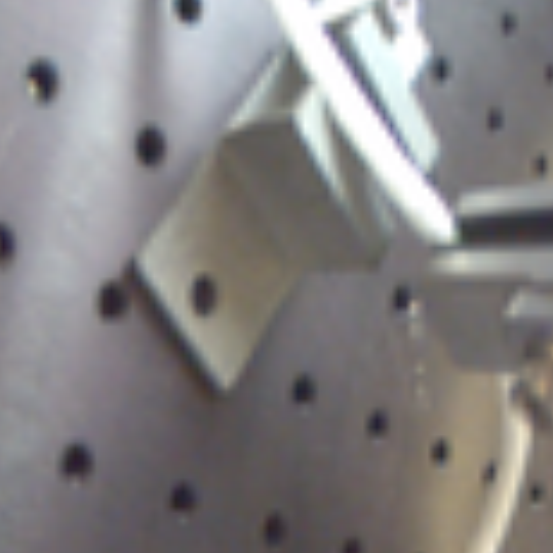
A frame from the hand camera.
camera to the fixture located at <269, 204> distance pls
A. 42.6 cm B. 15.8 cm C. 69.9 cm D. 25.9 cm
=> B
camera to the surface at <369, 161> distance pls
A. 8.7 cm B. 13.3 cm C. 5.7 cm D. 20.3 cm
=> B
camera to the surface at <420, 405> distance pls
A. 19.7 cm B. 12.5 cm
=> A
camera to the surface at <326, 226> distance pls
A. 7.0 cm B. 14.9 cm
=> B
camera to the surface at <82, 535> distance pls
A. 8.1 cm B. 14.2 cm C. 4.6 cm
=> B
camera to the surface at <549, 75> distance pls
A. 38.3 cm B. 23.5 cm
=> B
